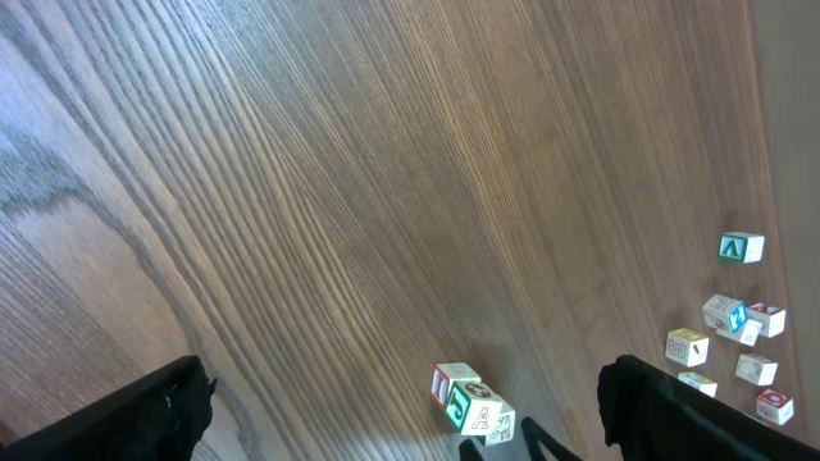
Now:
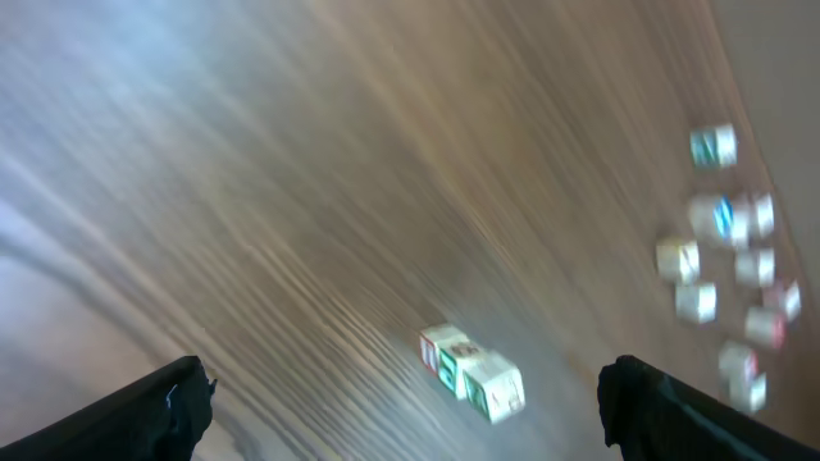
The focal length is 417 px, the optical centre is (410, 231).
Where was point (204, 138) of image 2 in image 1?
[287, 137]
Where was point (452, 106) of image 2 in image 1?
[514, 157]
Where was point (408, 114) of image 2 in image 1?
[473, 155]
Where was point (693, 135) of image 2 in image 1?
[725, 233]
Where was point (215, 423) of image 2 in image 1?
[226, 407]
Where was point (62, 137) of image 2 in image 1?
[164, 108]
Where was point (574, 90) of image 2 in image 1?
[626, 166]
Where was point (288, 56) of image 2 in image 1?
[381, 79]
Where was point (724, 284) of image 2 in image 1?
[724, 384]
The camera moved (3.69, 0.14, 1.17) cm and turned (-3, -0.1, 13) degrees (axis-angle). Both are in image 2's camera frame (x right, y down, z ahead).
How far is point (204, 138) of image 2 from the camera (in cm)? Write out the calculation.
Same point in image 1: (287, 137)
Lens distortion: small
Without the rotation = (287, 137) rotated by (3, 0.1, -13) degrees = (266, 145)
Shift in x = 266 - 204 = 62 px
Pixels from centre = 266 - 410 = -144 px
Depth = (focal length · move right - pixels from centre · move ahead) / shift = (417 · 3.69 - (-144) · 1.17) / 62 = (1538.73 - (-168.48)) / 62 = 1707.21 / 62 = 27.5 cm
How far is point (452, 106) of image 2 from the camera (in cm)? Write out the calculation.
Same point in image 1: (514, 157)
Lens distortion: small
Without the rotation = (514, 157) rotated by (3, 0.1, -13) degrees = (494, 112)
Shift in x = 494 - 452 = 42 px
Pixels from centre = 494 - 410 = 84 px
Depth = (focal length · move right - pixels from centre · move ahead) / shift = (417 · 3.69 - 84 · 1.17) / 42 = (1538.73 - 98.28) / 42 = 1440.45 / 42 = 34.3 cm
